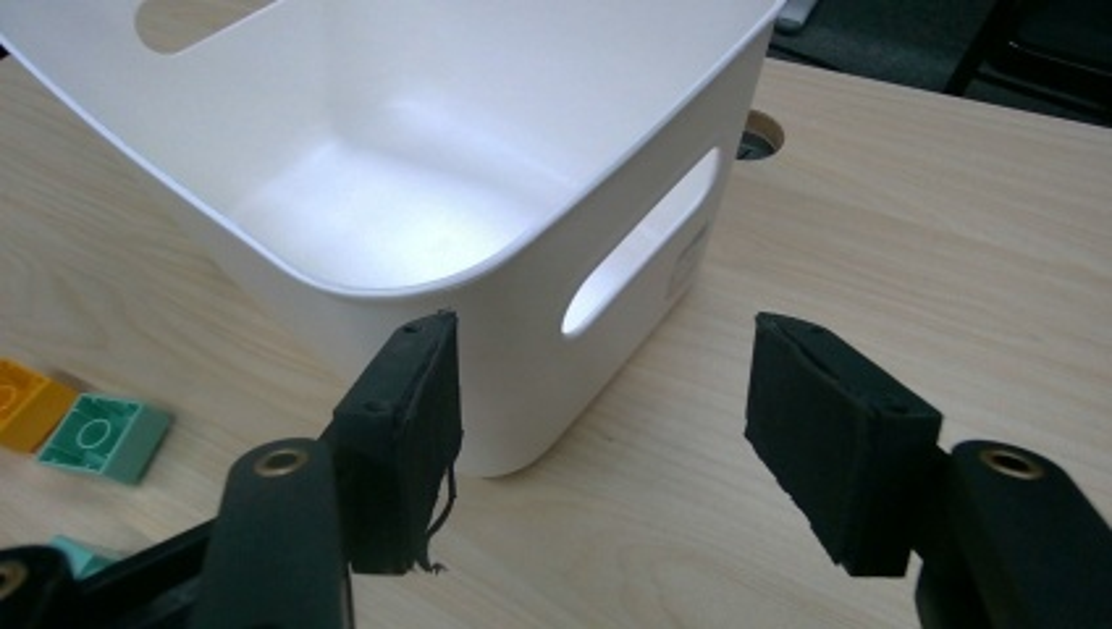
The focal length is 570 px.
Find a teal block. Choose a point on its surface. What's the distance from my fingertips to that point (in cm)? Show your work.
Where the fingertips would meet: at (599, 346), depth ~ 11.2 cm
Teal block: at (103, 436), depth ~ 24.7 cm
Ahead = object depth - fingertip depth = 24.7 - 11.2 = 13.5 cm
Right of the fingertips ~ -20.6 cm
Down from the fingertips ~ 4.7 cm
Distance = sqrt(ahead**2 + right**2 + down**2) = sqrt(13.5**2 + (-20.6)**2 + 4.7**2) = 25.1 cm
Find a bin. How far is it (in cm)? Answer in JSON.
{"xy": [525, 381], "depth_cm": 17.6}
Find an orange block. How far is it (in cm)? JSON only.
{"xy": [27, 399], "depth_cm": 24.7}
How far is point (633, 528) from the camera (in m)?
0.226
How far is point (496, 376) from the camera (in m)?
0.164
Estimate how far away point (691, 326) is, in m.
0.276
